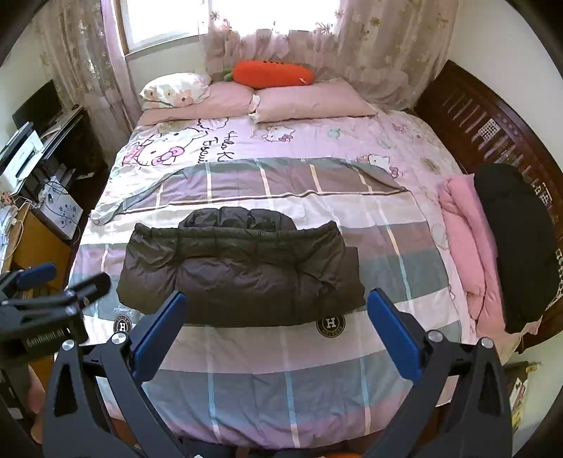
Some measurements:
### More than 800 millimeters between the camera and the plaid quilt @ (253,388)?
No

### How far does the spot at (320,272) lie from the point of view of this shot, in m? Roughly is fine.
It's roughly 0.50 meters from the lens.

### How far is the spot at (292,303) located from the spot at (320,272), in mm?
Roughly 99 millimeters.

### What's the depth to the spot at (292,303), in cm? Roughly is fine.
The depth is 48 centimeters.

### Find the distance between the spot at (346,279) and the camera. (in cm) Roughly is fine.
49 centimeters, roughly.

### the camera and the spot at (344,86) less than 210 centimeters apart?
Yes

